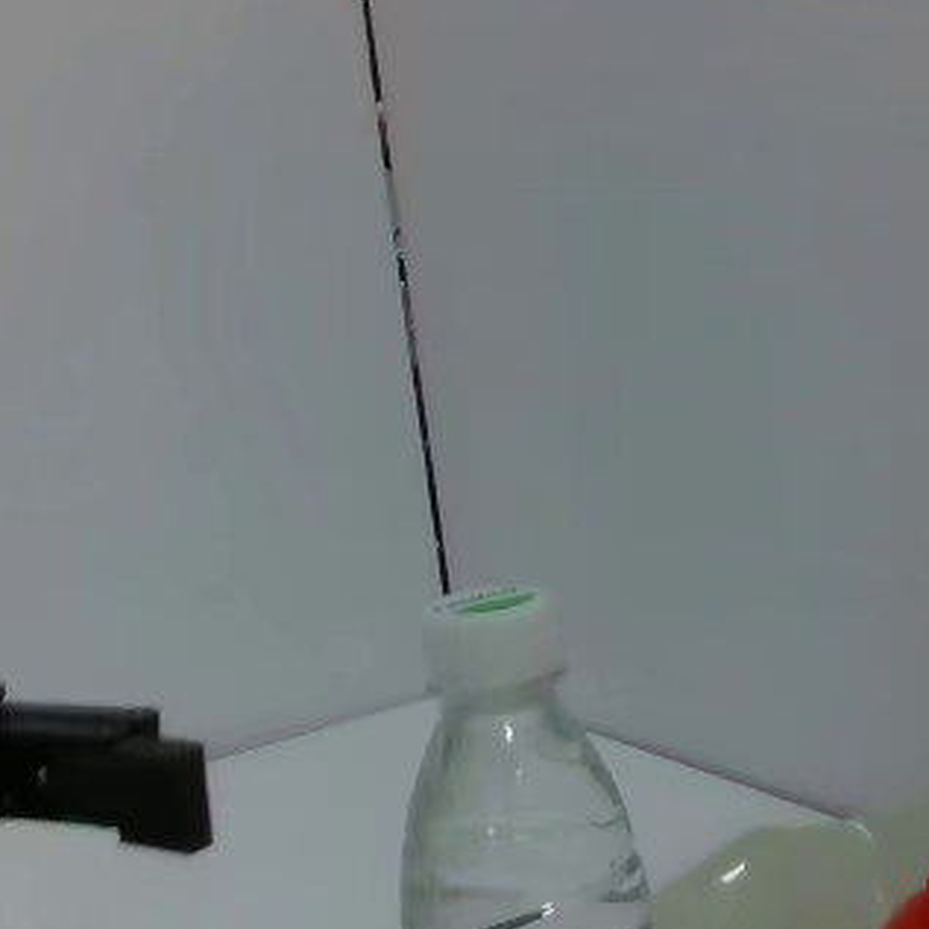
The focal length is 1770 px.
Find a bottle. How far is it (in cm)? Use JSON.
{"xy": [526, 907], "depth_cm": 40.7}
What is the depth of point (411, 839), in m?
0.42
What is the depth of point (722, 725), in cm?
79.9
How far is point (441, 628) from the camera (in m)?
0.41
